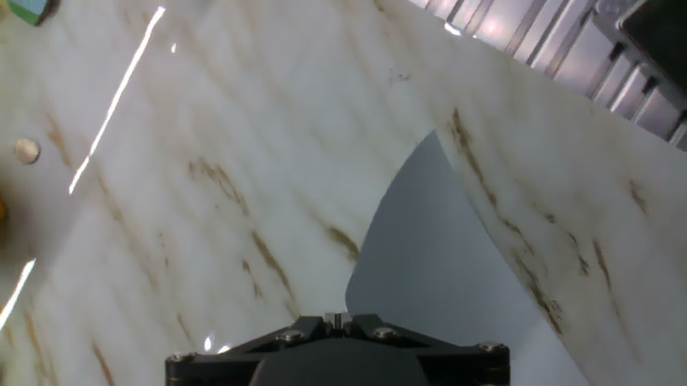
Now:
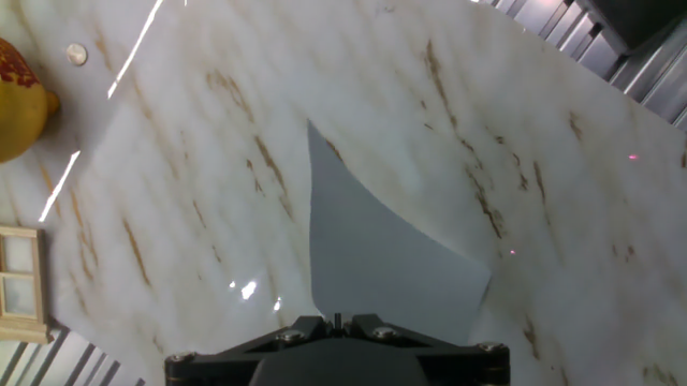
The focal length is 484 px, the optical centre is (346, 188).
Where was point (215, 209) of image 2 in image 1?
[206, 325]
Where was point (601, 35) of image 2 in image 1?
[658, 91]
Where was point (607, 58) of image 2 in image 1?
[667, 116]
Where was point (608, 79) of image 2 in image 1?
[668, 140]
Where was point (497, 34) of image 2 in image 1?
[535, 96]
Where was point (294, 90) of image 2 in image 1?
[296, 175]
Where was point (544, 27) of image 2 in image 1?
[589, 86]
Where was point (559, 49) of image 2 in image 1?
[610, 110]
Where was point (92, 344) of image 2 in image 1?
out of view
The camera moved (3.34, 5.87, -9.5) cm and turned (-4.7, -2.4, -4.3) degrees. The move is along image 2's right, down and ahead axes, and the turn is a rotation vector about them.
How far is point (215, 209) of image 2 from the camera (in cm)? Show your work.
Match in image 1: (206, 325)
Lens distortion: small
Corrected for the turn = (206, 325) rotated by (4.7, 2.4, 4.3) degrees = (222, 272)
Disparity in y = 272 - 209 = 63 px
Pixels from centre = 272 - 188 = 84 px
Depth = (focal length × move down - pixels from centre × move ahead) / disparity = (484 × 5.87 - 84 × (-9.5)) / 63 = (2841.08 - (-798)) / 63 = 3639.08 / 63 = 57.8 cm
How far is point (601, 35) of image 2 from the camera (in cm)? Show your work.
Match in image 1: (658, 91)
Lens distortion: small
Corrected for the turn = (658, 91) rotated by (4.7, 2.4, 4.3) degrees = (702, 71)
Disparity in x = 702 - 601 = 101 px
Pixels from centre = 702 - 346 = 356 px
Depth = (focal length × move right - pixels from centre × move ahead) / disparity = (484 × 3.34 - 356 × (-9.5)) / 101 = (1616.56 - (-3382)) / 101 = 4998.56 / 101 = 49.5 cm
